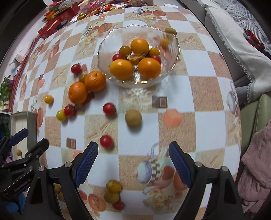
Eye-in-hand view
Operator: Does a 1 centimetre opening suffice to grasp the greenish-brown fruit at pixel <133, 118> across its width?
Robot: No
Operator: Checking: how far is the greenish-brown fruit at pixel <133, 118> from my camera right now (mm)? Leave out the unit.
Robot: 141
